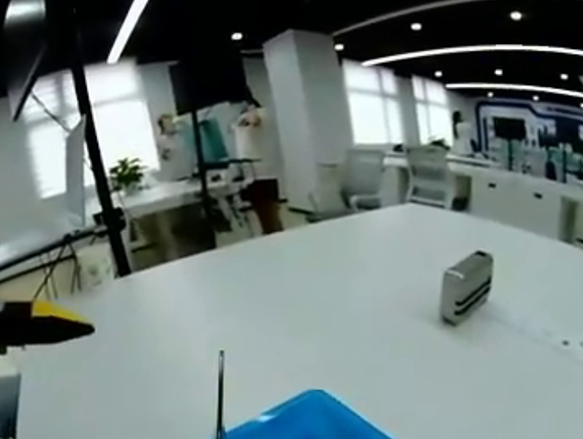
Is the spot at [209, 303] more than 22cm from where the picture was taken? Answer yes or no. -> Yes.
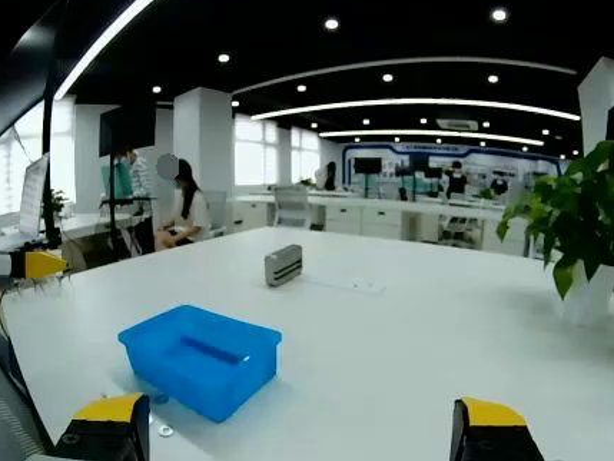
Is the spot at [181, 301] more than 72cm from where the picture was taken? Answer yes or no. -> No.
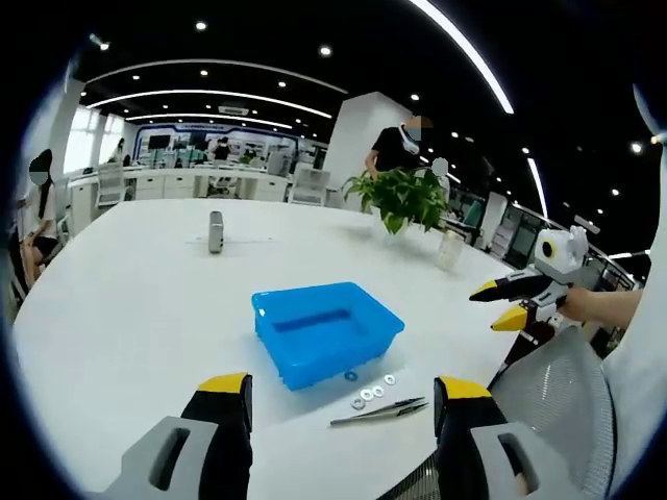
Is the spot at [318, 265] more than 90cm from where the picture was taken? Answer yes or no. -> No.
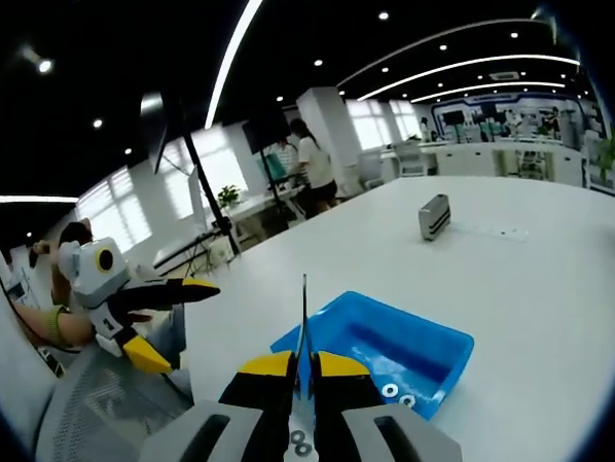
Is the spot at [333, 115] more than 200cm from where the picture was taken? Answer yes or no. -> Yes.
